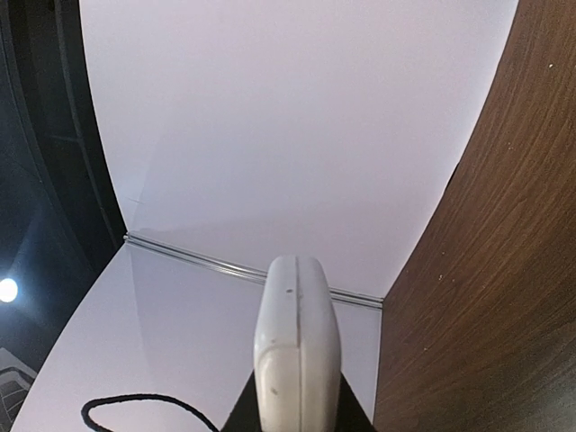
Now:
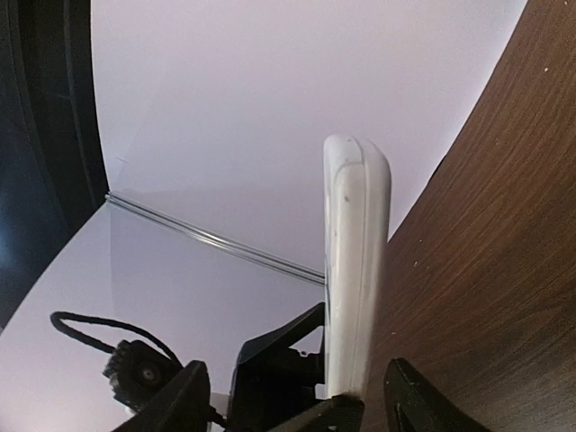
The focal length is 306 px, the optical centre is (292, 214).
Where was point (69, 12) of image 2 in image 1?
[66, 56]
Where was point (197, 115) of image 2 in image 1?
[205, 151]
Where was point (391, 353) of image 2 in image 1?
[424, 370]
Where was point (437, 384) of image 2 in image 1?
[473, 400]
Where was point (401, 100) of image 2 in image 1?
[408, 112]
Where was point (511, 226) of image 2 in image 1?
[533, 235]
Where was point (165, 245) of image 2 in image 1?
[189, 280]
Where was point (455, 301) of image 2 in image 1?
[484, 314]
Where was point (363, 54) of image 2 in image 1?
[363, 71]
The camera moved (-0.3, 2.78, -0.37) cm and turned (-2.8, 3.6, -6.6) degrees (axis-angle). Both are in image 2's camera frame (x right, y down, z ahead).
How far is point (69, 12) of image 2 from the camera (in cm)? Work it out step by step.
In image 1: (66, 56)
Lens distortion: too large to triangulate
Depth ~ 133.2 cm
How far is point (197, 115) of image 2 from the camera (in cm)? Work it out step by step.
In image 1: (205, 151)
Lens distortion: too large to triangulate
Depth ~ 70.2 cm
